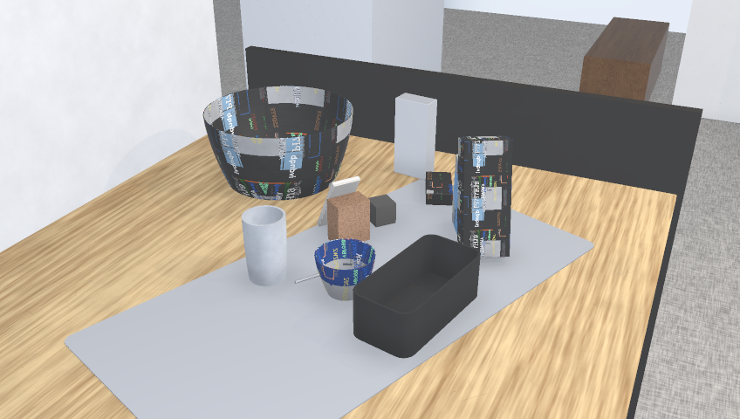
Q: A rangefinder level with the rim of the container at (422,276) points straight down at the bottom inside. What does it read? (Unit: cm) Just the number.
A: 6
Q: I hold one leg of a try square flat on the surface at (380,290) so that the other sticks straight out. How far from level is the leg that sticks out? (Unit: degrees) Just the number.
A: 0
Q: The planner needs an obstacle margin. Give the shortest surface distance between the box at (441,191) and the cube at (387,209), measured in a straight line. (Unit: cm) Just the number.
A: 7
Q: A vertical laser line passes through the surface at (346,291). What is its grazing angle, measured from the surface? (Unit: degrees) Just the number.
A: 18
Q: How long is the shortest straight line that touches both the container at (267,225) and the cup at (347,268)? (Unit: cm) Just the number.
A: 4
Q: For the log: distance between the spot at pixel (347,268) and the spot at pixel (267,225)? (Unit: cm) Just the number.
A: 12
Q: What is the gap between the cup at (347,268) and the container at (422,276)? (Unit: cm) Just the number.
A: 2
